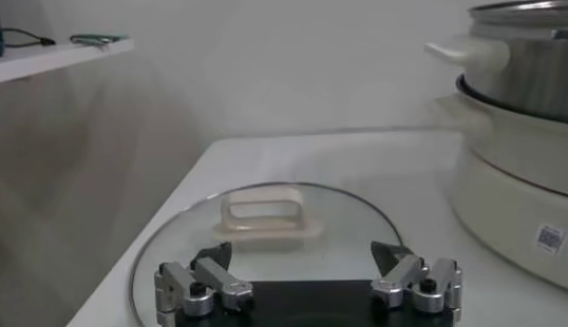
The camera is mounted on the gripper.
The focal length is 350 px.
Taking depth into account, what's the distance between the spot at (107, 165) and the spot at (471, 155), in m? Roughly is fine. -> That's roughly 0.73 m.
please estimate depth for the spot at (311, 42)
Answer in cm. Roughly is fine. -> Its depth is about 62 cm.
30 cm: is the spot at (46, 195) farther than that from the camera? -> yep
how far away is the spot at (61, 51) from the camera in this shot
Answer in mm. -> Somewhere near 428 mm.
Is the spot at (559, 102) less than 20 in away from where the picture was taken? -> yep
